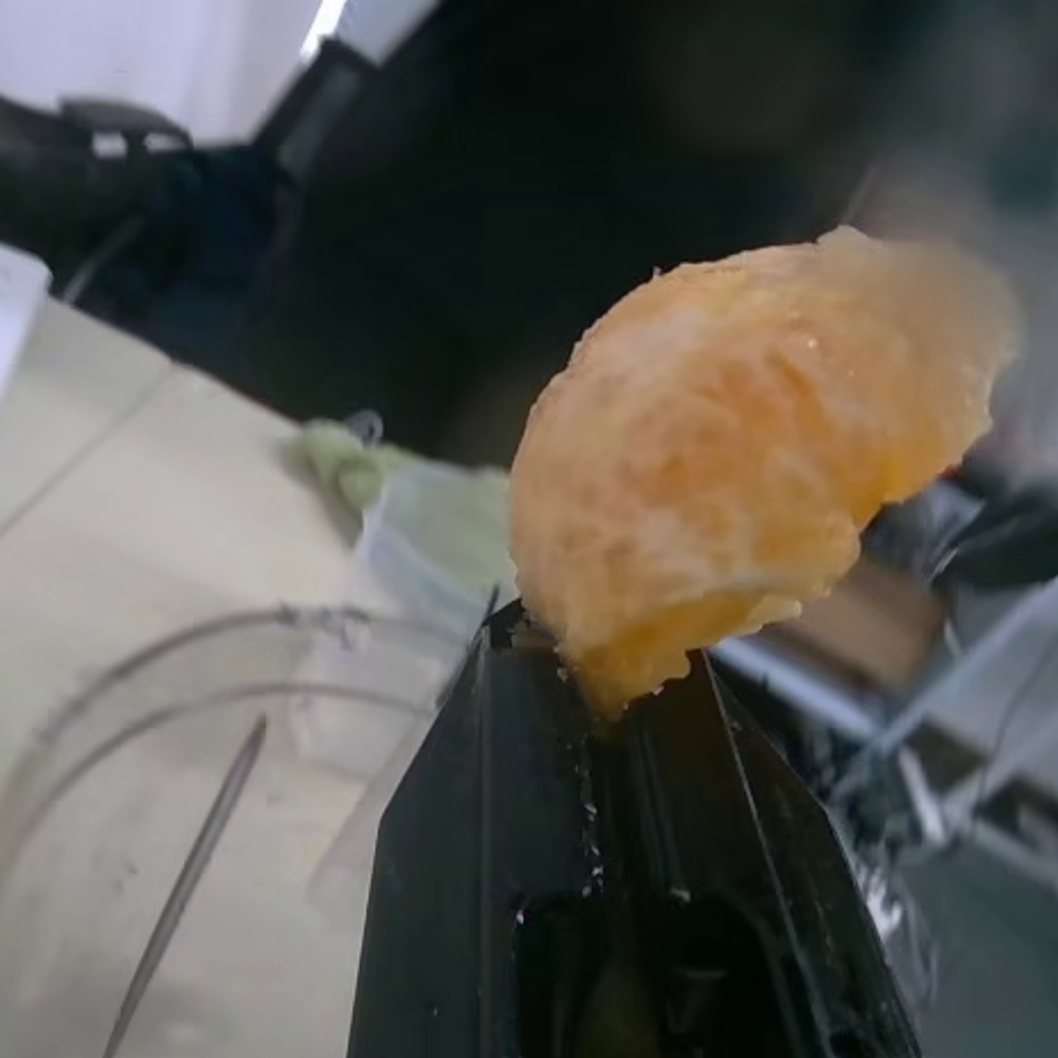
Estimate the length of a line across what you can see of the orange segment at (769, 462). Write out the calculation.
Actual size ~ 2.9 cm
Endpoints: (615, 308), (857, 550)
Size in pixels = sqrt((857 - 615)**2 + (550 - 308)**2) = 342 px
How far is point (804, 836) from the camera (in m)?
0.065
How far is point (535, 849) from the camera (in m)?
0.060
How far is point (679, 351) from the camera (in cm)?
7.0
